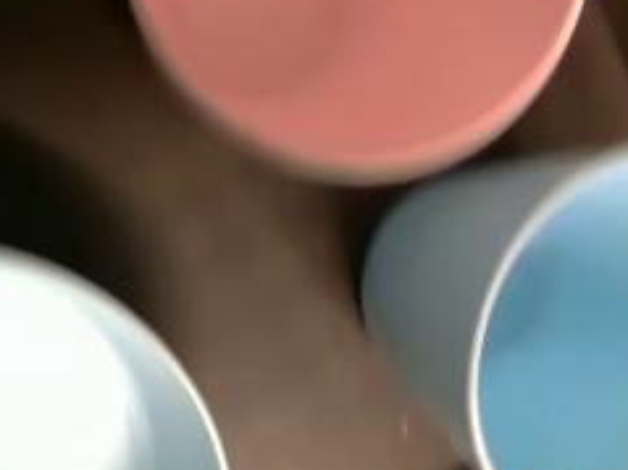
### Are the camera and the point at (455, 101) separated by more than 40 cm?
no

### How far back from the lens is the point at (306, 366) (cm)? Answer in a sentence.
The image puts the point at (306, 366) at a depth of 22.3 cm.

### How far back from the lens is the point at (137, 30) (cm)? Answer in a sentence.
The point at (137, 30) has a depth from the camera of 20.2 cm.

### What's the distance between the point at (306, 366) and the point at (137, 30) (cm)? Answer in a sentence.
The estimated distance from the point at (137, 30) to the point at (306, 366) is 9.5 cm.

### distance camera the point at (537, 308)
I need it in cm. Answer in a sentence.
The z-distance from the camera to the point at (537, 308) is 21.9 cm.

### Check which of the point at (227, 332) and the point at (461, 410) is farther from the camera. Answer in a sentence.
Of the point at (227, 332) and the point at (461, 410), the more remote from the camera is the point at (227, 332).

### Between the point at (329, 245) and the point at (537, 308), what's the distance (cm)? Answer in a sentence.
The straight-line distance between the point at (329, 245) and the point at (537, 308) is 5.4 cm.

